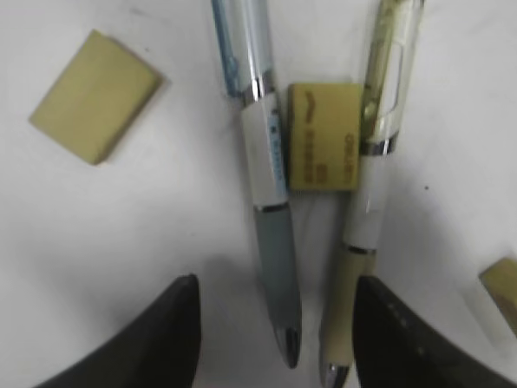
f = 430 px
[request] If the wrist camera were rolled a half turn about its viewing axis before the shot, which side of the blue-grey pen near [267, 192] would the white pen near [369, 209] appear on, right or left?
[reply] left
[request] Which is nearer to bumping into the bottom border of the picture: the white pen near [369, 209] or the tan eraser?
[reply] the white pen
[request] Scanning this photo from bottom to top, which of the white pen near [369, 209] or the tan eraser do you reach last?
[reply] the tan eraser
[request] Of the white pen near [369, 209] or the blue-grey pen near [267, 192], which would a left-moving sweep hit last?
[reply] the blue-grey pen
